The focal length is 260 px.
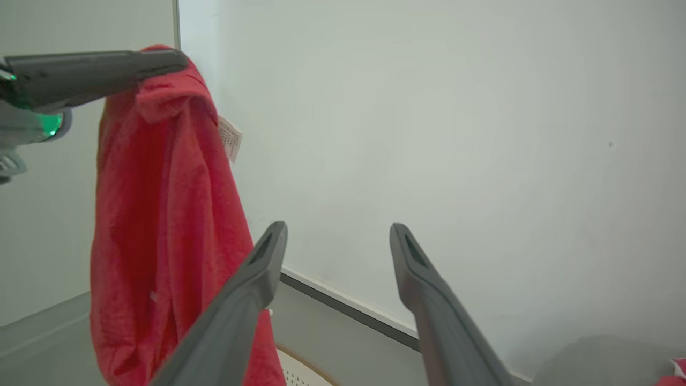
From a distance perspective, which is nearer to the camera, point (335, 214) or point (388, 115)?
point (388, 115)

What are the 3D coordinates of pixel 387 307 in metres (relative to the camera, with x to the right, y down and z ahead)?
(0.131, 0.276, 0.762)

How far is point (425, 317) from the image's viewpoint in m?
0.069

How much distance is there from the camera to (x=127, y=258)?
0.516ft

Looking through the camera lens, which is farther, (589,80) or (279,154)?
(279,154)

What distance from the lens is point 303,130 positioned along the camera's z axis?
74.0cm

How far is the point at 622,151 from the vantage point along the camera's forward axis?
0.408 metres

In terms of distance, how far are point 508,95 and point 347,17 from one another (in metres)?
0.393

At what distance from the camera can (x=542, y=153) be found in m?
0.470

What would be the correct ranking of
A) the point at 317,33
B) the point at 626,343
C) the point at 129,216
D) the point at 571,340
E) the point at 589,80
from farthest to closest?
1. the point at 317,33
2. the point at 571,340
3. the point at 589,80
4. the point at 626,343
5. the point at 129,216

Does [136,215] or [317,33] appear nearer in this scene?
[136,215]

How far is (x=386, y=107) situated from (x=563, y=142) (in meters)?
0.349

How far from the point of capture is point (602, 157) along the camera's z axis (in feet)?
1.396

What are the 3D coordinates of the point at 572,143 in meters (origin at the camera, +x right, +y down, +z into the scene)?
(0.406, -0.122, 0.443)

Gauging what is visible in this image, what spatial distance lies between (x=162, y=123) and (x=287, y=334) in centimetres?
73.2

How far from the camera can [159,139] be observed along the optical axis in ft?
0.500

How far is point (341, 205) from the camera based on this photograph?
2.436ft

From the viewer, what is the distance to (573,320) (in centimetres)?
51.5

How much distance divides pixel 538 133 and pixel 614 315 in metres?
0.384

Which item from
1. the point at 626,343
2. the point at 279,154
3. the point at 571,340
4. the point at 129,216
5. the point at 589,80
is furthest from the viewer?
the point at 279,154

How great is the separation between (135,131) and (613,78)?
24.84 inches

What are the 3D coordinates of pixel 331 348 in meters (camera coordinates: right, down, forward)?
(-0.030, 0.376, 0.719)

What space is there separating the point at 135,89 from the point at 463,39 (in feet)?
1.817
